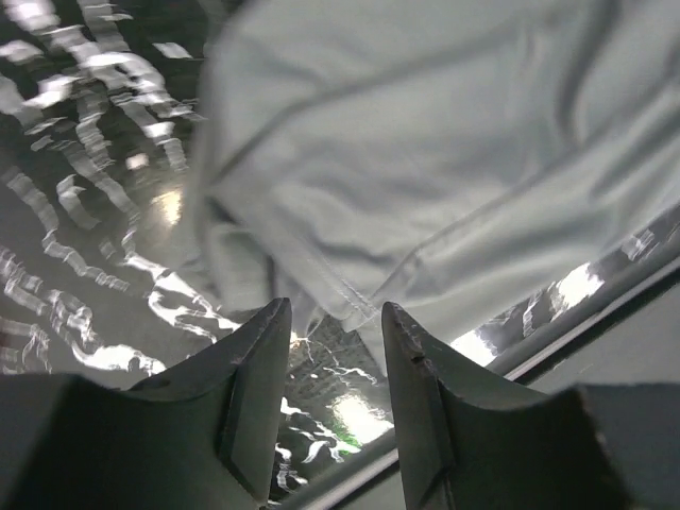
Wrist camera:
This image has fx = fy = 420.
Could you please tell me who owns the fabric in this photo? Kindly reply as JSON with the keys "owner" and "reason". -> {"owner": null, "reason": "The photo can't show who owns the fabric."}
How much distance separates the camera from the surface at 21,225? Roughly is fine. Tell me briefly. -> I'd estimate 22 centimetres.
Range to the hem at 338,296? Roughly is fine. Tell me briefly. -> It's 27 centimetres away.
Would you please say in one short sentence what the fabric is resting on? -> The fabric is resting on a dark, shiny surface with bright reflections.
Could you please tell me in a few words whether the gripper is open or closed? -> It is open.
